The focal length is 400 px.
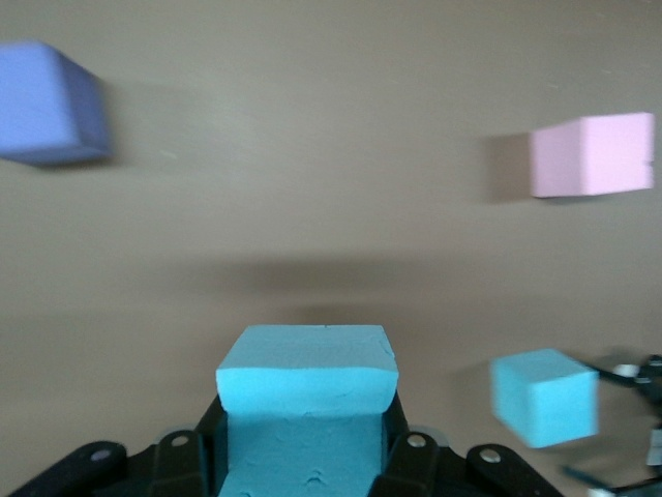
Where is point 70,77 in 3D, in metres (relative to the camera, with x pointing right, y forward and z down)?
(-0.172, 0.259, -0.115)

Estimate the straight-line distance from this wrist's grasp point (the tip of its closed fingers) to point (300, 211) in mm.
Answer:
201

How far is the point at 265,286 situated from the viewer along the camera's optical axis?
0.343 meters

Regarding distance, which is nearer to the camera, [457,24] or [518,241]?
[457,24]

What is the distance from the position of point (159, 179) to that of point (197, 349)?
0.144 meters

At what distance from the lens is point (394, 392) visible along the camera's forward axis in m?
0.139

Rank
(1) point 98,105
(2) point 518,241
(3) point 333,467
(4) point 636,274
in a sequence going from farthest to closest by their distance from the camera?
(4) point 636,274
(2) point 518,241
(1) point 98,105
(3) point 333,467

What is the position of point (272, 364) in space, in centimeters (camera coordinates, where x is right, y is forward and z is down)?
(-2.2, 14.4, 4.0)

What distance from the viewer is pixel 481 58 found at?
34.7 cm

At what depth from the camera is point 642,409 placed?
0.425 meters

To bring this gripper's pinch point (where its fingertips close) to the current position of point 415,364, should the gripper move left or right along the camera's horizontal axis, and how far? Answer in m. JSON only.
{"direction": "right", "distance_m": 0.086}

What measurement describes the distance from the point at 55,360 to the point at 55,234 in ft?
0.339

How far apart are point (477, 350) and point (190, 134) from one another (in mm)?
321

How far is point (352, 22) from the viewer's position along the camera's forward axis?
32.5cm

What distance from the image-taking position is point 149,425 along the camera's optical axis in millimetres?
343

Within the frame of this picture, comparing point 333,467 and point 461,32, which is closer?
point 333,467

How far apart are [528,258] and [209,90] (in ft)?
1.047

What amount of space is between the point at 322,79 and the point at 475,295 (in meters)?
0.236

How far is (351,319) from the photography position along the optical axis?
0.360 meters

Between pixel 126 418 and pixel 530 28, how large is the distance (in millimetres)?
487

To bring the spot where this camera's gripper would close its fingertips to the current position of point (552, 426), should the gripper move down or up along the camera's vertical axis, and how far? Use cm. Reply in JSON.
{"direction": "down", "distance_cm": 7.8}

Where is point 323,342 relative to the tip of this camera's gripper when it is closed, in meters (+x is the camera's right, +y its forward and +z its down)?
(0.006, 0.001, -0.026)

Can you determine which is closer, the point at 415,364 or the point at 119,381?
the point at 119,381

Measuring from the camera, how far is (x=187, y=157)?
0.319 meters

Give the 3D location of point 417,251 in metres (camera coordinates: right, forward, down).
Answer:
(0.075, 0.361, -0.002)

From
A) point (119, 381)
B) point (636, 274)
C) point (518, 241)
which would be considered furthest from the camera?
point (636, 274)

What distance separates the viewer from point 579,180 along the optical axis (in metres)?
0.312
